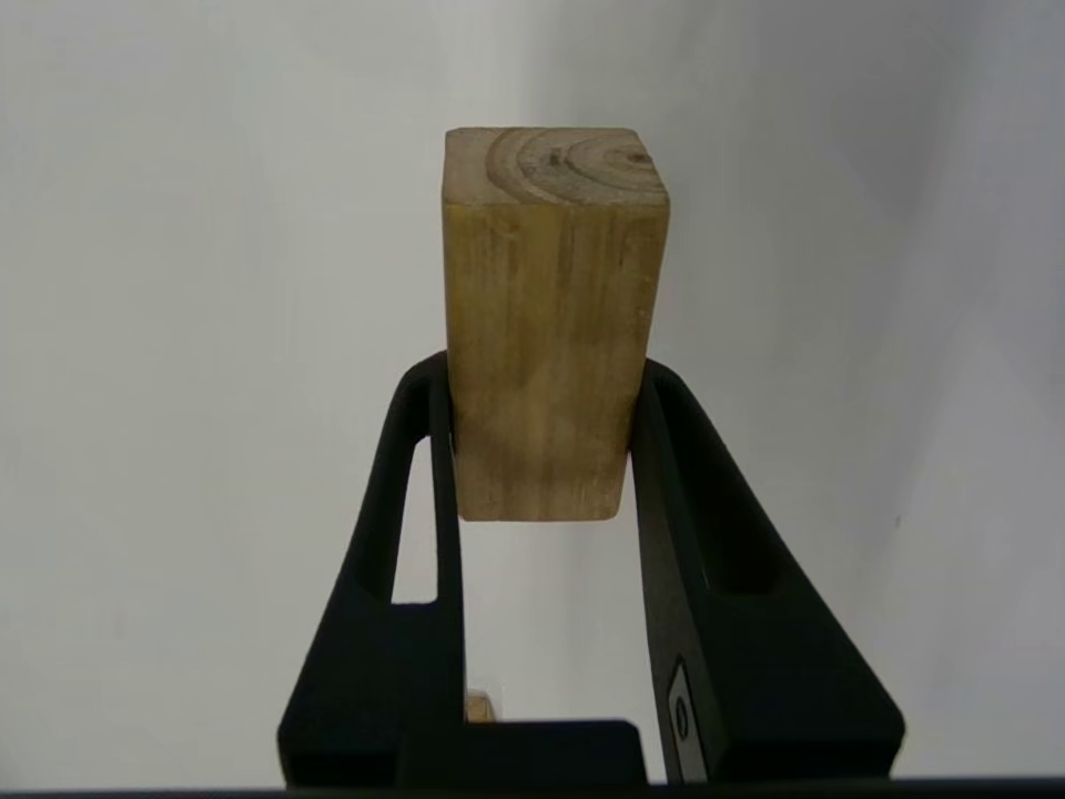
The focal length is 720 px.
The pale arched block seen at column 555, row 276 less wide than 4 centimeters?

Yes.

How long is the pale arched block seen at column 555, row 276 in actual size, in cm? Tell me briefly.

6.5 centimeters or so.

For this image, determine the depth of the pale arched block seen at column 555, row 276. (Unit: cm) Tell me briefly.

About 9.9 centimeters.

